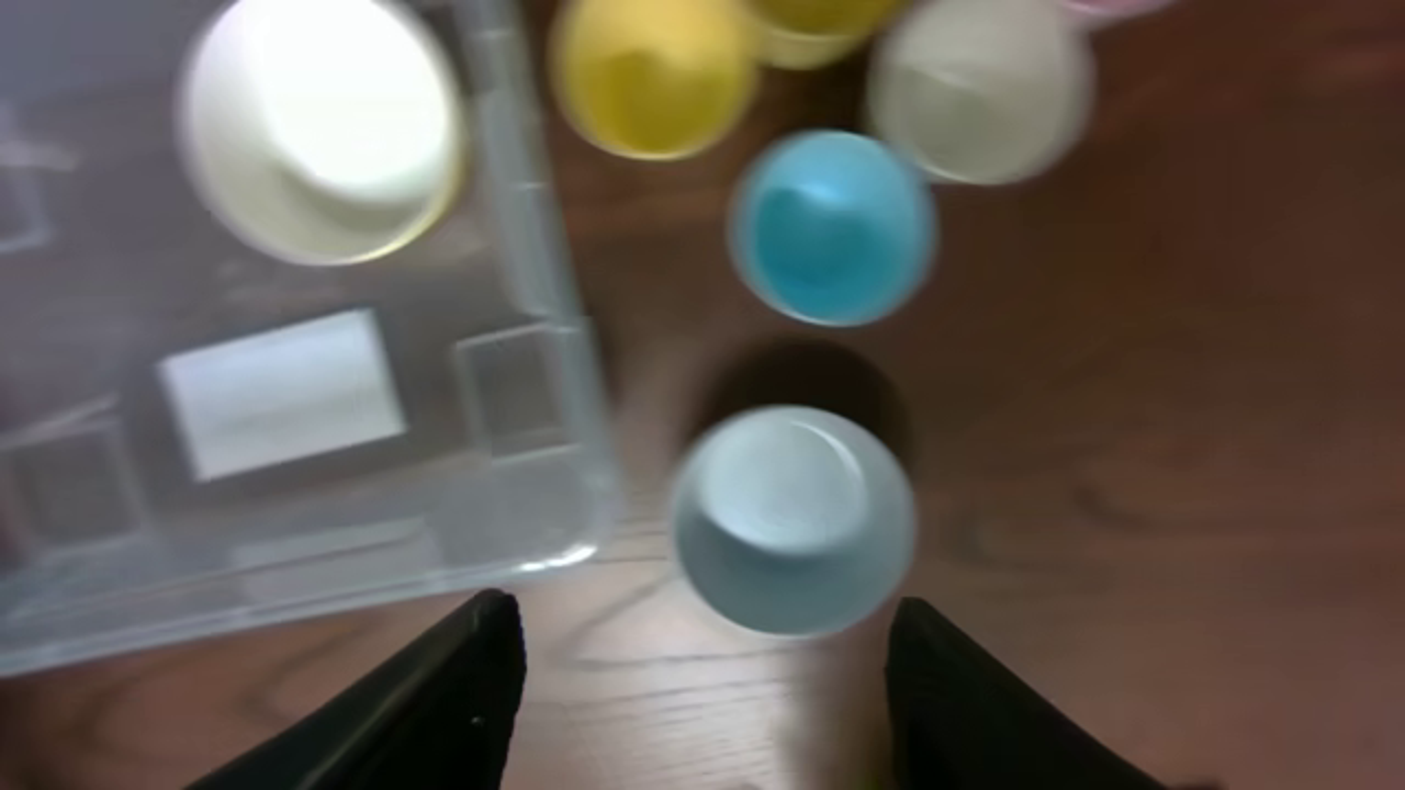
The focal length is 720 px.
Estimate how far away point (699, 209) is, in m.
0.37
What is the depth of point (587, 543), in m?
0.41
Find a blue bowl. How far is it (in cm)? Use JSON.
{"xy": [830, 209], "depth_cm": 33.1}
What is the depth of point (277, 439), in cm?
39.8
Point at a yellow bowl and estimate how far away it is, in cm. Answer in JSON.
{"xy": [650, 55], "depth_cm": 31.5}
